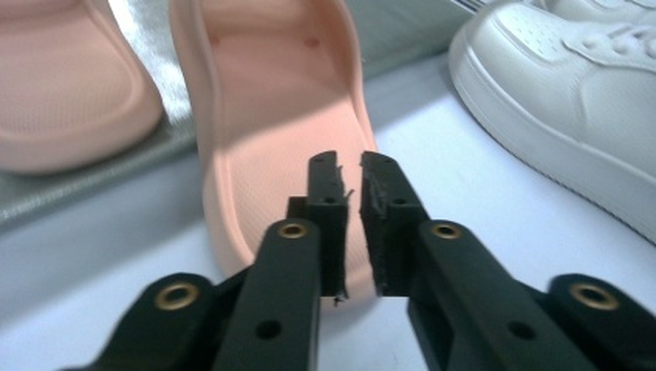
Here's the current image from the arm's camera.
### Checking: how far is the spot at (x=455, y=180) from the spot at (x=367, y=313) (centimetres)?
10.6

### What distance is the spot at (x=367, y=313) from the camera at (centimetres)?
15.5

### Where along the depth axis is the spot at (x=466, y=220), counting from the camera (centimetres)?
19.5

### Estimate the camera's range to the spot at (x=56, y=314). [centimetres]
13.7

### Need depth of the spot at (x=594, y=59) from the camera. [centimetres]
19.8

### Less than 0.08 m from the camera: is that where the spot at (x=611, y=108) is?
no

